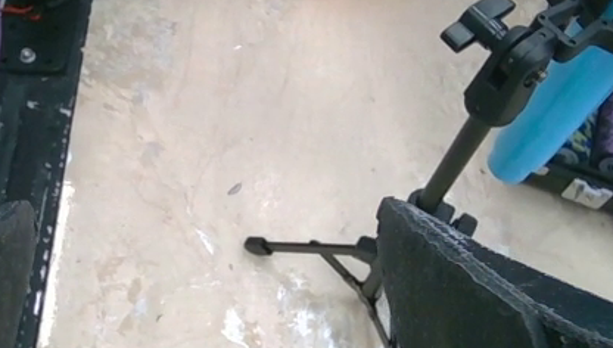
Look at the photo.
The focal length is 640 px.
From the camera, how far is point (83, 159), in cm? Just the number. 51.3
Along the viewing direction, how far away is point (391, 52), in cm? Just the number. 60.5
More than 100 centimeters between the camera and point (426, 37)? No
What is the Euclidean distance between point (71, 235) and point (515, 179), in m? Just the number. 0.318
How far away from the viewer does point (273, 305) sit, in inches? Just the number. 18.8
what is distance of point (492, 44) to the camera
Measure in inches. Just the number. 9.5
